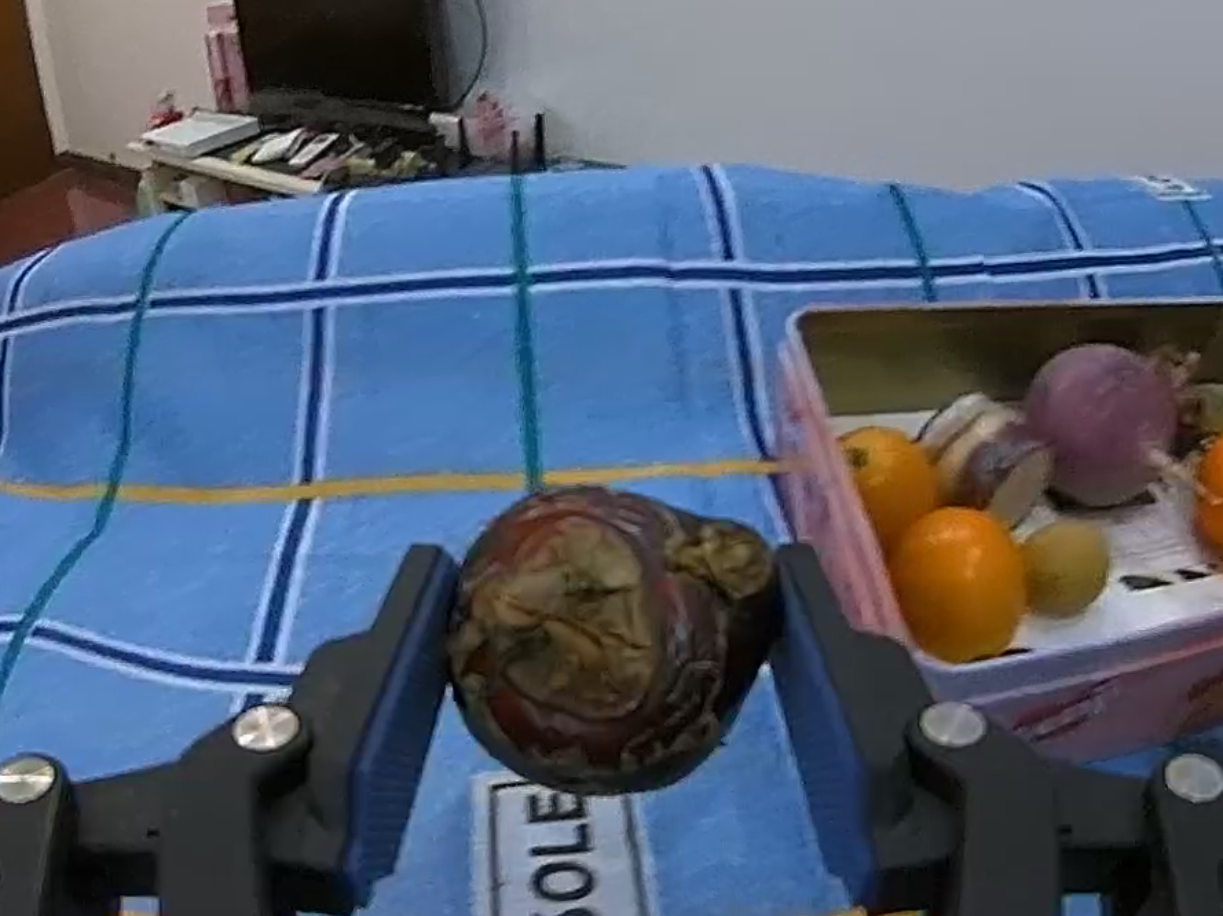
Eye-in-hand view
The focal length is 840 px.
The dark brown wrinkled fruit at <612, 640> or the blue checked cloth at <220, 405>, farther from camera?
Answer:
The blue checked cloth.
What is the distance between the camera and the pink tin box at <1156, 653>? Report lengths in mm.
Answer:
146 mm.
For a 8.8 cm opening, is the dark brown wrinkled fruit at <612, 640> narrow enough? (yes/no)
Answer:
Yes.
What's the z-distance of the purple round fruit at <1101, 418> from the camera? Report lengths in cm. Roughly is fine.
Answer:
22 cm.
